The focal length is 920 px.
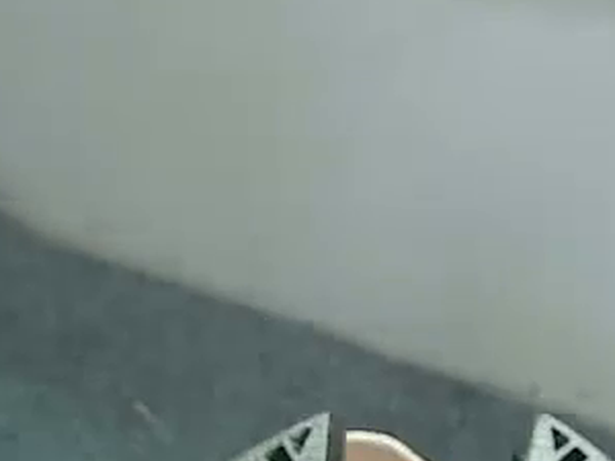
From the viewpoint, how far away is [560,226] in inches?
16.03

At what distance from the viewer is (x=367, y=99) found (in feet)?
1.42

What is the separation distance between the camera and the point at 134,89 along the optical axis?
0.52 metres

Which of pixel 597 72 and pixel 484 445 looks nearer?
pixel 597 72

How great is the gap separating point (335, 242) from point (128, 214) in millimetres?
151

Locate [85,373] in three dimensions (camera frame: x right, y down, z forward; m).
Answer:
(-0.118, 0.077, 0.509)

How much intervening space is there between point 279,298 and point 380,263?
8.2 centimetres

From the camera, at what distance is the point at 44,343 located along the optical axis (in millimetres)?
536

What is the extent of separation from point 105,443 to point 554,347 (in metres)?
0.23

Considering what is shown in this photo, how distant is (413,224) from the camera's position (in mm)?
457

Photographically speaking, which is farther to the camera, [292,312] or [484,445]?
[292,312]

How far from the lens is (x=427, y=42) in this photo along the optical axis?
1.306 feet

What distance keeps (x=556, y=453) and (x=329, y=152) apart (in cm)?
35.5

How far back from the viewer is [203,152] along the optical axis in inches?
20.25

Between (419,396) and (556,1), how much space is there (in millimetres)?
217

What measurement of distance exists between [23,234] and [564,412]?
0.38m

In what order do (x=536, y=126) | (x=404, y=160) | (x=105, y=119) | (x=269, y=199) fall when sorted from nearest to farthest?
(x=536, y=126)
(x=404, y=160)
(x=269, y=199)
(x=105, y=119)

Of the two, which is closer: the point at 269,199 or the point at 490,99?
the point at 490,99

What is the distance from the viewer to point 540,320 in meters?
0.44

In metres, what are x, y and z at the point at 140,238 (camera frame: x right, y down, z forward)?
(-0.102, 0.005, 0.585)

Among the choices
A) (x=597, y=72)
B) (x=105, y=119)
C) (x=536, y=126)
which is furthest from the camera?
(x=105, y=119)

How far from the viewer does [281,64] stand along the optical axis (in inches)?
17.80

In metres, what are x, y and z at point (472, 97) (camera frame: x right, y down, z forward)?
(0.072, -0.058, 0.399)
